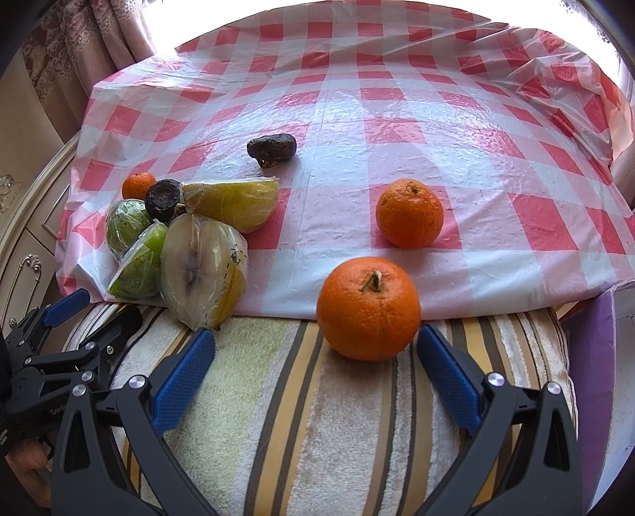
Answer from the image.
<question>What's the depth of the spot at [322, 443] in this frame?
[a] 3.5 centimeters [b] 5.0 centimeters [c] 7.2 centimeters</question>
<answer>c</answer>
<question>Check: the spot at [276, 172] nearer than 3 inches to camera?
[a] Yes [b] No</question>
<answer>b</answer>
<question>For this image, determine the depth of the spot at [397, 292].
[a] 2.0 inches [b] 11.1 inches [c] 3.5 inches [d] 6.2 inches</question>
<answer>c</answer>
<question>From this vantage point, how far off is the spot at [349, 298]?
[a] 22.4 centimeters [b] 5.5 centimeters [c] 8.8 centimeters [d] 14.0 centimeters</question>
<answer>c</answer>
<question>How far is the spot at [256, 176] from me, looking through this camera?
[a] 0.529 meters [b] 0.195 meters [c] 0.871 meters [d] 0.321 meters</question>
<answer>b</answer>
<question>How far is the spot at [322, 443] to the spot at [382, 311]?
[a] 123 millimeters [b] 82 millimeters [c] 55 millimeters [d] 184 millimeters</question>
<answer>c</answer>
